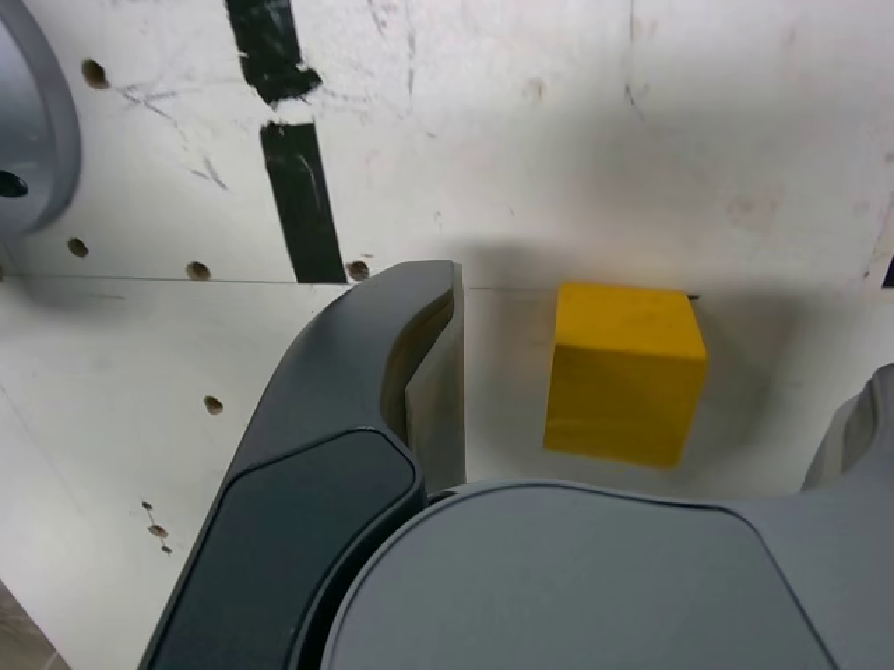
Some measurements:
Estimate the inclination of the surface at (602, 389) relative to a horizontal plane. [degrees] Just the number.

1

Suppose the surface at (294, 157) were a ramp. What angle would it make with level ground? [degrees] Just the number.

0

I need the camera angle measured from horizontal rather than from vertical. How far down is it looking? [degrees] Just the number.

57

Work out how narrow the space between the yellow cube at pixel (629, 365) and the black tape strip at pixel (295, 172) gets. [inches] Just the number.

3

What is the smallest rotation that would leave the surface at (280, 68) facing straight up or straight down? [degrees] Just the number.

0

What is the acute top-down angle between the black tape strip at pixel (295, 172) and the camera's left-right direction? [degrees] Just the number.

84

